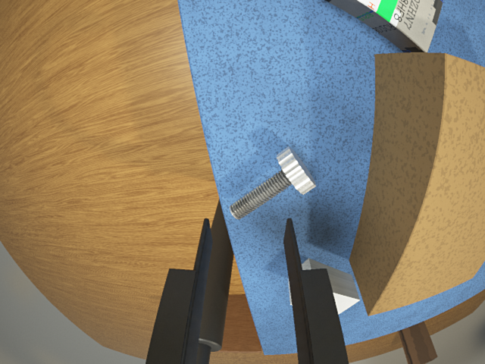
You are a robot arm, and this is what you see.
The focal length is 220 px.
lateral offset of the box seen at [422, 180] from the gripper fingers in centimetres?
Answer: 10.9 right
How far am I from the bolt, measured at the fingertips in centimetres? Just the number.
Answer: 5.4
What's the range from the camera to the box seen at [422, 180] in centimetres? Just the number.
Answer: 10.4
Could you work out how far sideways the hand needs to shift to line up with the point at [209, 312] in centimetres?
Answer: 7.8 left
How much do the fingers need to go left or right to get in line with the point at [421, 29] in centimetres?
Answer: 12.9 right
